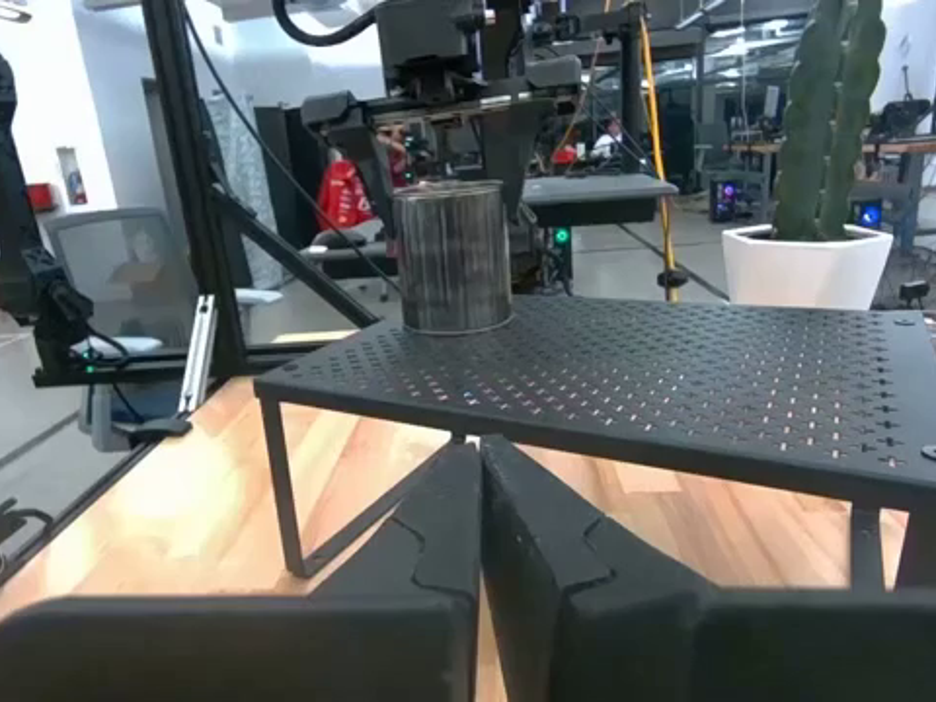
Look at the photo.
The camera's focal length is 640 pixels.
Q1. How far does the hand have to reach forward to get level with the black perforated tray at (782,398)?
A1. 5.9 in

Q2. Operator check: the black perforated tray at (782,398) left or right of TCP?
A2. Right

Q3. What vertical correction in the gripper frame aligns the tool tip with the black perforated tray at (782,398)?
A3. 2.2 in down

